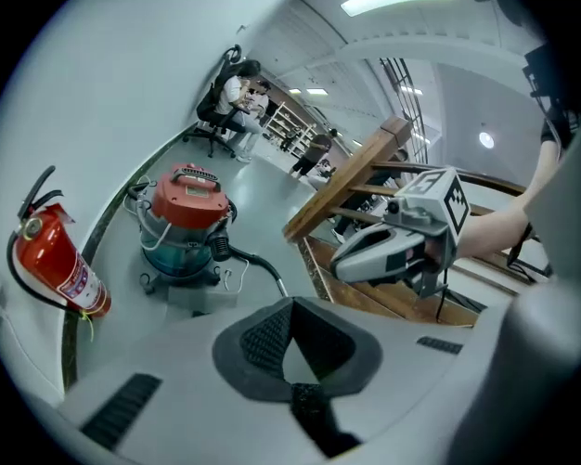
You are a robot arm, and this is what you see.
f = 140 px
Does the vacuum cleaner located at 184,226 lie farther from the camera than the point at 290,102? no
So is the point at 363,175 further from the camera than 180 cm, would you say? no
